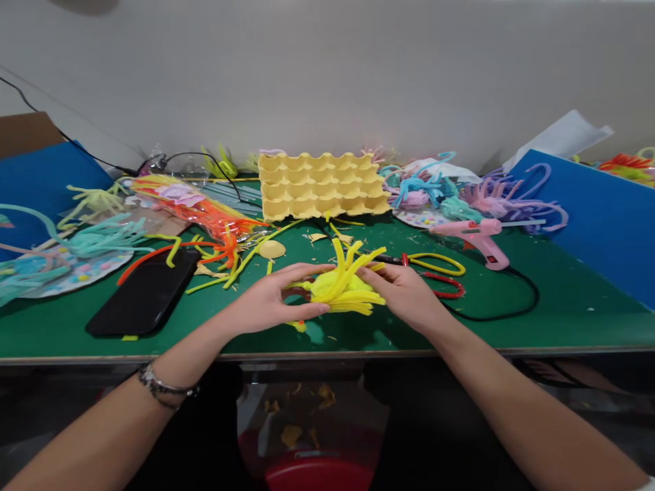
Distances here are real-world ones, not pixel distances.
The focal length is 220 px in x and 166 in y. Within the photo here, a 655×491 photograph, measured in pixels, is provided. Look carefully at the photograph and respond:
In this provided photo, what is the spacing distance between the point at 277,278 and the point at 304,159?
391 millimetres

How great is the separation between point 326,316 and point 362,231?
0.235 m

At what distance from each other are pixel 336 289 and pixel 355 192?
339 millimetres

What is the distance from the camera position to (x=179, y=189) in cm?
40.7

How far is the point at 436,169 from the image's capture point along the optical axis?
473mm

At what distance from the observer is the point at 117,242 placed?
32.8cm

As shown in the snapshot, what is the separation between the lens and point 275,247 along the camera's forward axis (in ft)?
1.156

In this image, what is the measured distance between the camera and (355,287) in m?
0.204

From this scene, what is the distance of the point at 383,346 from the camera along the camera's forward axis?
25.2 cm

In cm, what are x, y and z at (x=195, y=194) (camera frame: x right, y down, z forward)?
(-25.3, -12.9, 39.6)

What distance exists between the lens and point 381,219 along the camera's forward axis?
18.68 inches

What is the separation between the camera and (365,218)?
1.536ft

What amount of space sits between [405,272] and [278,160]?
0.415 metres

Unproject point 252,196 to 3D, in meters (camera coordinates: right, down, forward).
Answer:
(-0.183, -0.160, 0.516)

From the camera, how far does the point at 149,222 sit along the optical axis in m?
0.380

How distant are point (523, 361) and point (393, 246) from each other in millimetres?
732

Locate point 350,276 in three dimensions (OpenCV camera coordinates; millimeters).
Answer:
(19, 34, 184)

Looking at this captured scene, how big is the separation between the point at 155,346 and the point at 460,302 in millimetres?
386
